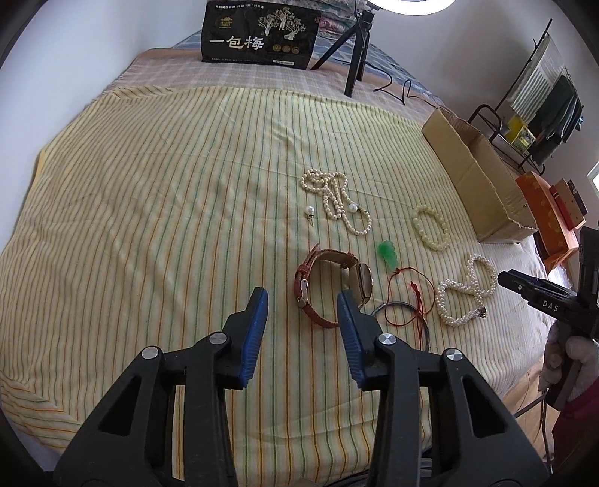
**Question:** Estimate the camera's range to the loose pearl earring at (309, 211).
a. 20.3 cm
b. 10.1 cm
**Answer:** a

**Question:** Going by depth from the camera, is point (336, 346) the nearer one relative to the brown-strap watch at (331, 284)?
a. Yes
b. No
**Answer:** a

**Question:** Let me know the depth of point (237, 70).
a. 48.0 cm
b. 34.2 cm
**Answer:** b

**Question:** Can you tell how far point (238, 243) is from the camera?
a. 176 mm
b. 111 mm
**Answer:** a

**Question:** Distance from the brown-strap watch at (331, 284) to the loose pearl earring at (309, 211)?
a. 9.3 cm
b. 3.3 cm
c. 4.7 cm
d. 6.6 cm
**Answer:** d

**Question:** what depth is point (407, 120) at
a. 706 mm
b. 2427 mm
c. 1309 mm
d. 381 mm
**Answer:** d

